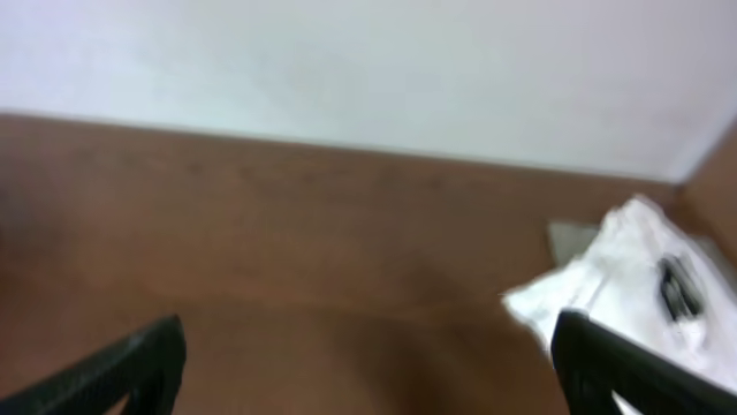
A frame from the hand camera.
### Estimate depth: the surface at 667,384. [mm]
Approximately 61 mm

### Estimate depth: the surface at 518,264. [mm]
Approximately 512 mm

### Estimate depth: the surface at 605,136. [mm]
Approximately 651 mm

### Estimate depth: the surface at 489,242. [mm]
Approximately 540 mm

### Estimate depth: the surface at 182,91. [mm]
Approximately 663 mm

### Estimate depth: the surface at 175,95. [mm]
Approximately 668 mm

